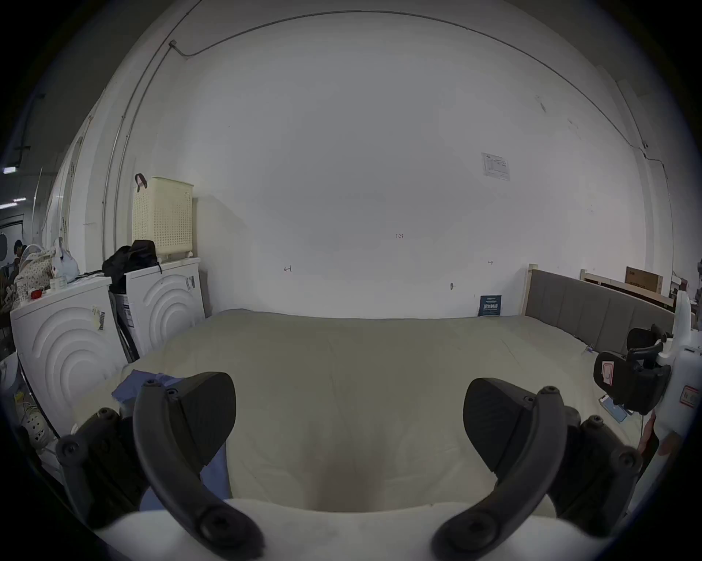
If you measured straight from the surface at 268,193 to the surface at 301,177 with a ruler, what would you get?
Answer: approximately 8.6 inches
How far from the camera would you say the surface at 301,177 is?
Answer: approximately 41.9 inches
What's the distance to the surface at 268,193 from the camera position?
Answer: approximately 42.8 inches
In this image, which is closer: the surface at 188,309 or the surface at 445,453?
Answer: the surface at 445,453
